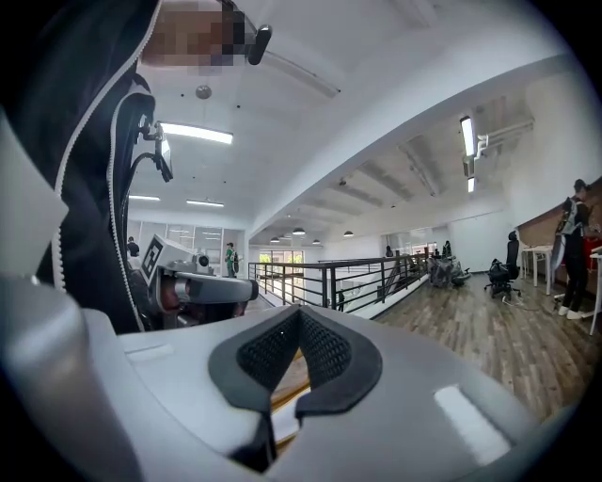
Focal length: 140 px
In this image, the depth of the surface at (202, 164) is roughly 130 inches.
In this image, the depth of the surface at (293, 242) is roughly 265 inches.
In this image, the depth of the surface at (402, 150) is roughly 104 inches.
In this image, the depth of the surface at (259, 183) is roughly 176 inches.
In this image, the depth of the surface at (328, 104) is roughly 71 inches.
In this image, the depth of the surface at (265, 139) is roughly 108 inches.
